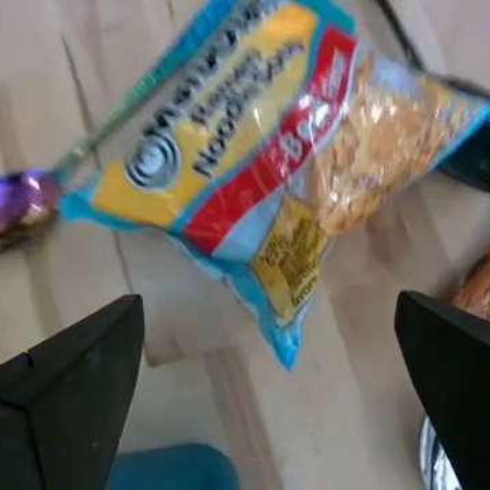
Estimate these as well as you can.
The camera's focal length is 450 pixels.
- Going by the photo, to move the blue bin located at 191,467 to where the packet located at 297,127 is, would you go right or left?
= right
- The blue bin located at 191,467 stays where it is. Does the packet located at 297,127 need to move up or down in the image to get there?
= down
